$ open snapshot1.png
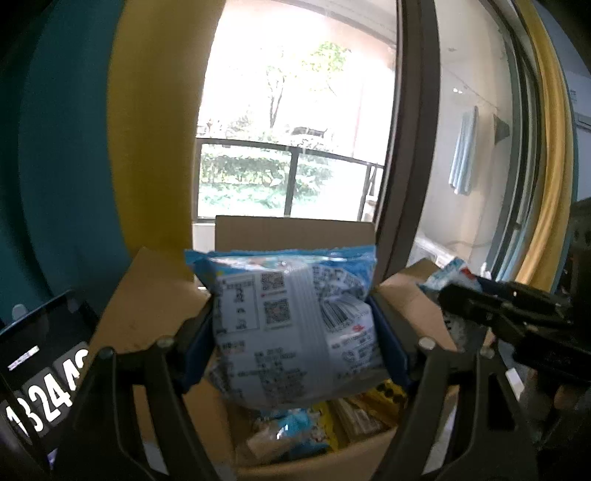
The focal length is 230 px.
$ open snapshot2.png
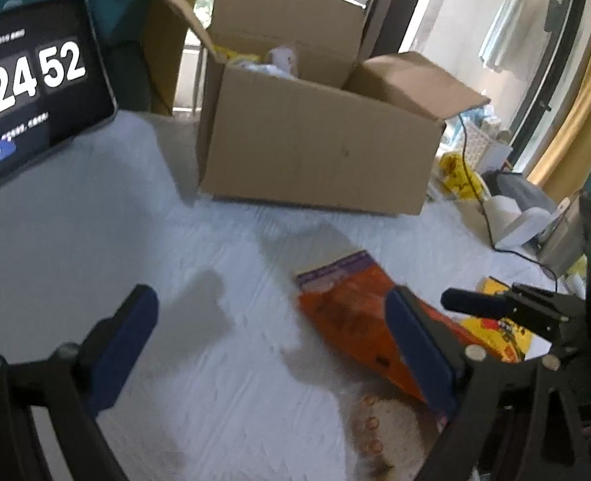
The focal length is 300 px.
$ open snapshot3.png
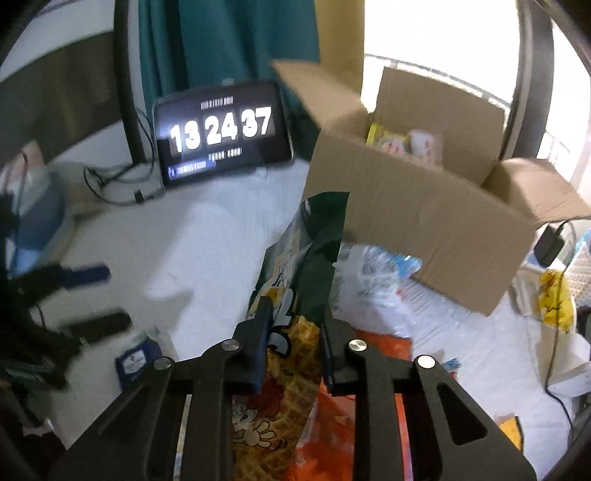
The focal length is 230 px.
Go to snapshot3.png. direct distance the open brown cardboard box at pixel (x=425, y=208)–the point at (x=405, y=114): 26 centimeters
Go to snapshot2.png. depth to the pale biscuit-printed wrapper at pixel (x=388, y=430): 16 centimeters
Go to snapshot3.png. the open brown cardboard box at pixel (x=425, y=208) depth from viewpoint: 18 centimeters
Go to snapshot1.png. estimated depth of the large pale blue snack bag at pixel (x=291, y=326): 8 centimeters
